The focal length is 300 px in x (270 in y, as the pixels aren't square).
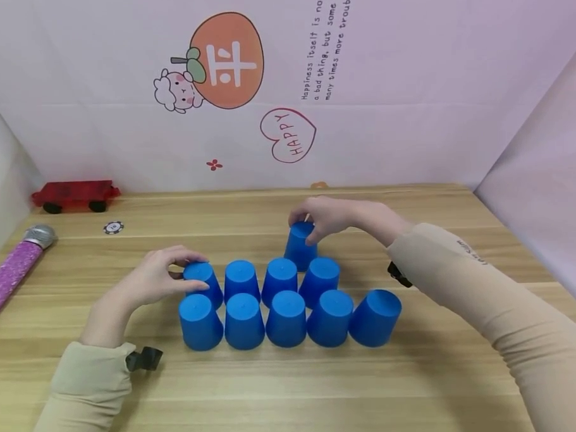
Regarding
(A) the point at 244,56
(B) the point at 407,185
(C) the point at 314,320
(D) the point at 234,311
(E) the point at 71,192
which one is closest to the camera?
(D) the point at 234,311

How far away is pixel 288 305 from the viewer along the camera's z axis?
39.3 centimetres

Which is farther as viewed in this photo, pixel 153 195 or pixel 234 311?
pixel 153 195

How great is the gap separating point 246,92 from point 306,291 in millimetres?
396

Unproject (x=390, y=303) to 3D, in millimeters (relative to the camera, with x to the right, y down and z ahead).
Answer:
(132, 127, 415)

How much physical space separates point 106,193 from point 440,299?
0.640m

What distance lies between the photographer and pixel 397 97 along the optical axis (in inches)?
22.90

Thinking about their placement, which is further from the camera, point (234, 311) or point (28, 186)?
point (28, 186)

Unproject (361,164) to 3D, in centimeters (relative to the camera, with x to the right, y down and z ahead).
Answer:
(16.1, -12.8, 70.4)

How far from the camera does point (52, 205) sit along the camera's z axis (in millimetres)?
598

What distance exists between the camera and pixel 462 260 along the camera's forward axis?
0.318 metres

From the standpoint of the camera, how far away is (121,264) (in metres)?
0.514

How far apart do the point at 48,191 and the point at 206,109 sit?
1.369 feet

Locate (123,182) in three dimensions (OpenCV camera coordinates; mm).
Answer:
(-381, -86, 655)

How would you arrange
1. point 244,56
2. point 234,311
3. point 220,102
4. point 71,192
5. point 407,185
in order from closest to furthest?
1. point 234,311
2. point 244,56
3. point 220,102
4. point 71,192
5. point 407,185

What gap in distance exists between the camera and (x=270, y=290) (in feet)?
1.438

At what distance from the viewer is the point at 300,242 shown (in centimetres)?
50.2

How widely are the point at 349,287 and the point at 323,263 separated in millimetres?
113

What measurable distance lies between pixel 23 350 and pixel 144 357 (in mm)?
204

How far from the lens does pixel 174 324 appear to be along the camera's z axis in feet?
1.448

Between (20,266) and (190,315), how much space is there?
346 mm

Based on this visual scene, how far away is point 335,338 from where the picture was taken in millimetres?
430

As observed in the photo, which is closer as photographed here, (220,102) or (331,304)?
(331,304)
